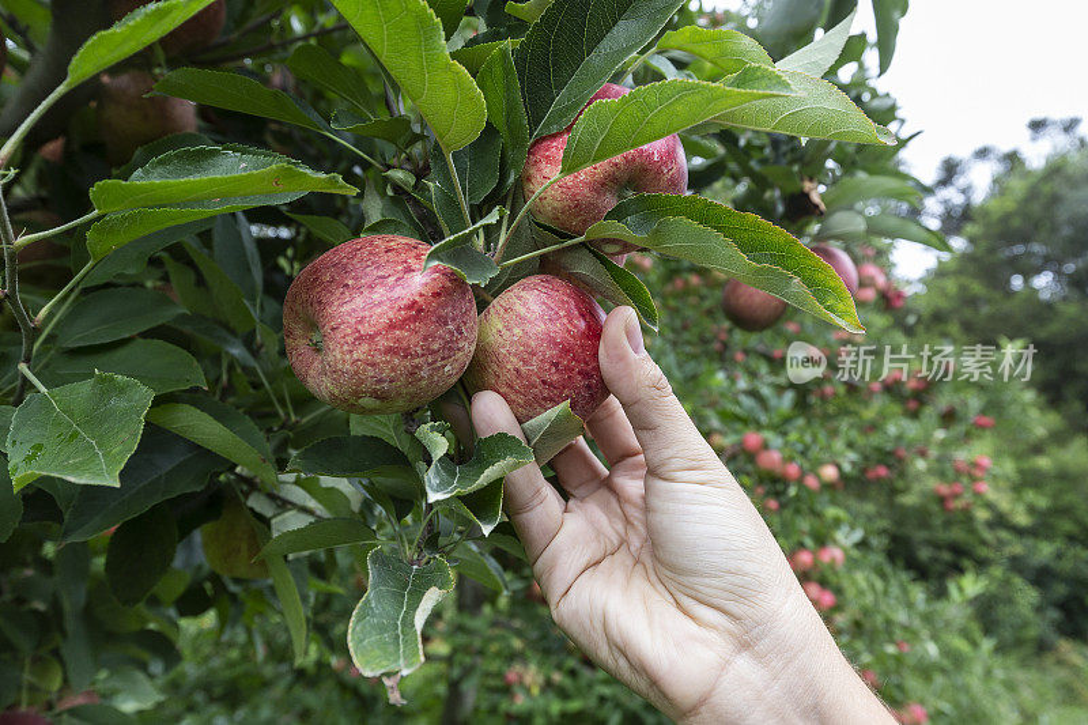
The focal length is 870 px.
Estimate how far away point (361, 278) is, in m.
0.331
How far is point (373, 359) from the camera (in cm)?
32.5
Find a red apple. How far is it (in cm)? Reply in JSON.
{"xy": [378, 325], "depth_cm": 32.5}
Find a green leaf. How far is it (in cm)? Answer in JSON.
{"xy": [733, 249], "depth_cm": 30.6}
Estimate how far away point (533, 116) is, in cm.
34.5
